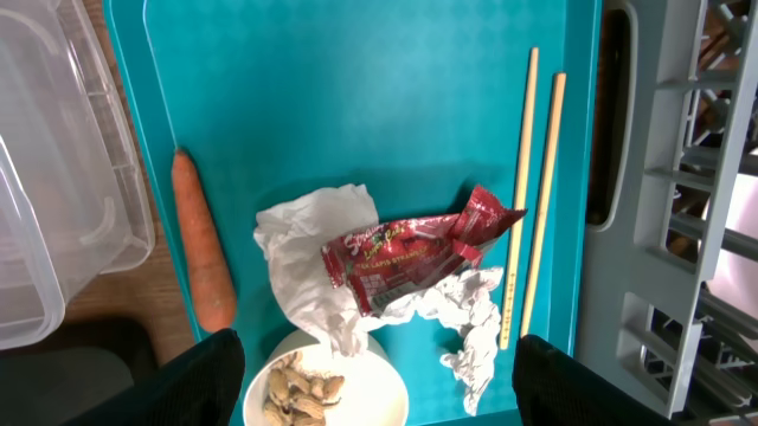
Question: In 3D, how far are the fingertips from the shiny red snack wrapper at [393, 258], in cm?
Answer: 16

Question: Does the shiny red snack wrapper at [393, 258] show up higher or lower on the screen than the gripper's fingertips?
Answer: higher

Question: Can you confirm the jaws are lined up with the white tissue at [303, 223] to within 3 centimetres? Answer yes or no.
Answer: no

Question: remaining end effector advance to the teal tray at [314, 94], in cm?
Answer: 19

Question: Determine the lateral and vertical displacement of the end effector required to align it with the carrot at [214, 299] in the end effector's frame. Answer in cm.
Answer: 11 to the left; 10 down

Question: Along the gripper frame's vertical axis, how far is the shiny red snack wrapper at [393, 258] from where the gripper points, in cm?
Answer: 7 down

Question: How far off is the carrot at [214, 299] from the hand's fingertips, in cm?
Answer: 20

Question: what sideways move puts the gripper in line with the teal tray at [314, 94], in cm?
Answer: 4 to the left

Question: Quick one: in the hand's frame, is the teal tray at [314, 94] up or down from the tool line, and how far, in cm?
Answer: 3 up

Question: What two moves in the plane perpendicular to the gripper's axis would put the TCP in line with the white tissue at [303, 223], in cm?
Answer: 5 to the left; 5 down

